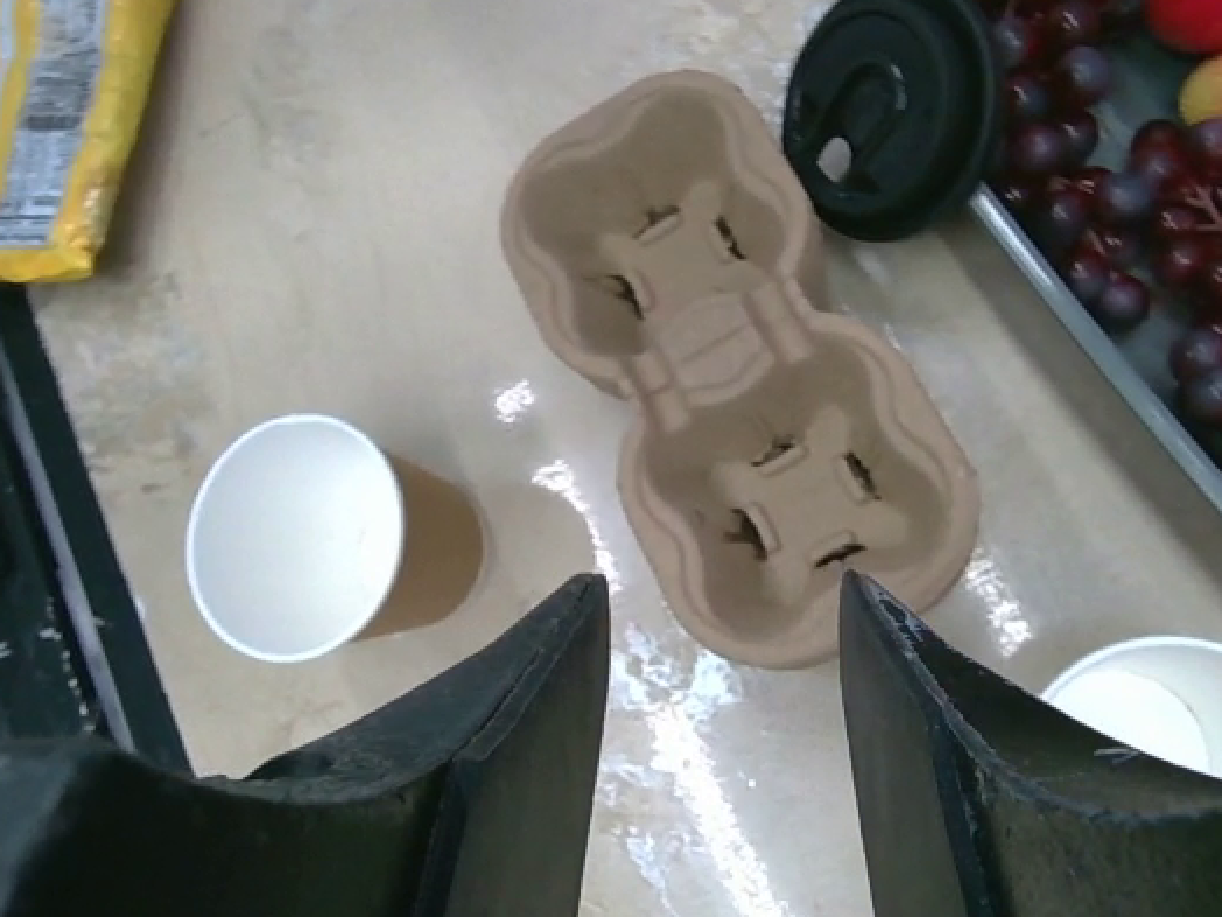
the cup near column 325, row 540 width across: 103 mm.
